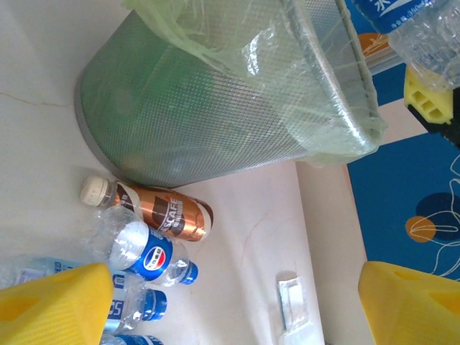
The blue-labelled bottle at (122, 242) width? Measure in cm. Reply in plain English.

The breadth of the blue-labelled bottle at (122, 242) is about 4.8 centimeters.

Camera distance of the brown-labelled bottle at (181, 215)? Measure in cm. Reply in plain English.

The camera's distance to the brown-labelled bottle at (181, 215) comes out to 35.2 centimeters.

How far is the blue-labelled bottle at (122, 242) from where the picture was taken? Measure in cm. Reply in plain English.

Measured from the camera, the blue-labelled bottle at (122, 242) is 27.9 centimeters away.

